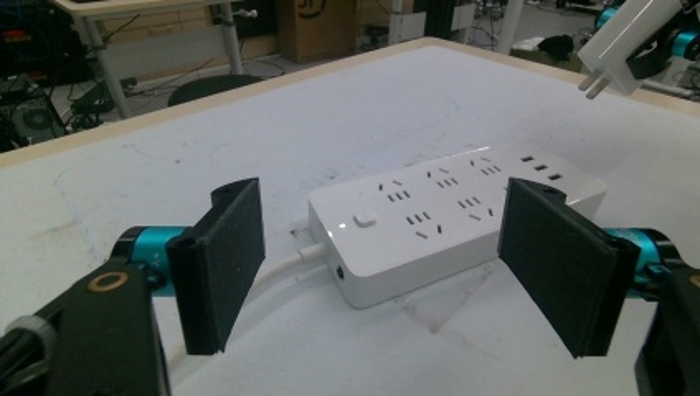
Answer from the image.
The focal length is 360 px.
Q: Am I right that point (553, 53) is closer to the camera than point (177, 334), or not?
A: no
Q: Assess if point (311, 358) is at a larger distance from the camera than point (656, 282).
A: yes
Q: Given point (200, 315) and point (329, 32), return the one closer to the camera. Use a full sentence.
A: Of point (200, 315) and point (329, 32), the one in front from the camera's view is point (200, 315).
